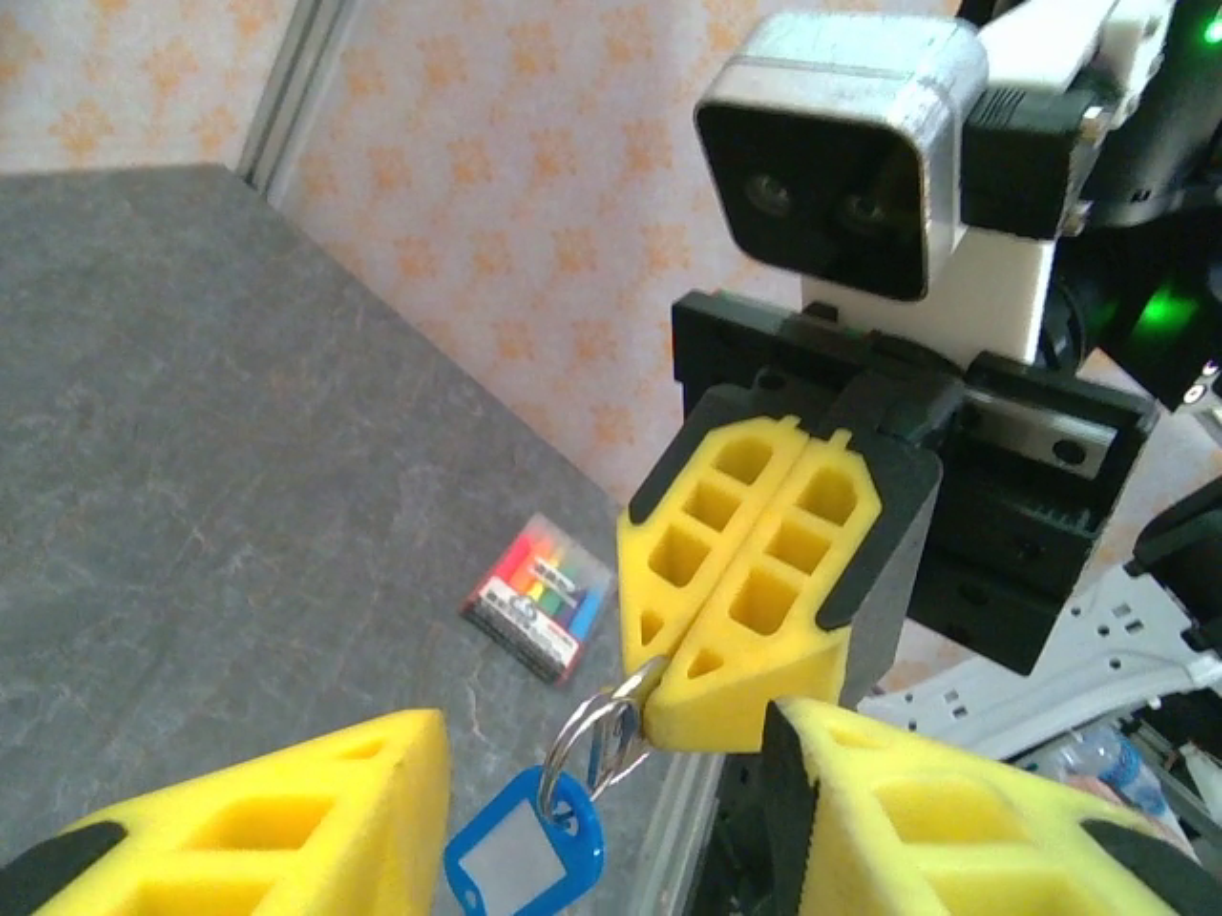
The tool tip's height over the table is 348 millimeters.
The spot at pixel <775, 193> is 398 millimeters above the table.
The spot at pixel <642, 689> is 329 millimeters above the table.
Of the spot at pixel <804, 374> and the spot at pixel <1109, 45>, the spot at pixel <804, 374> is lower.
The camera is 417 millimeters above the table.
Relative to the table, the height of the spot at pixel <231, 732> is 0 millimeters.
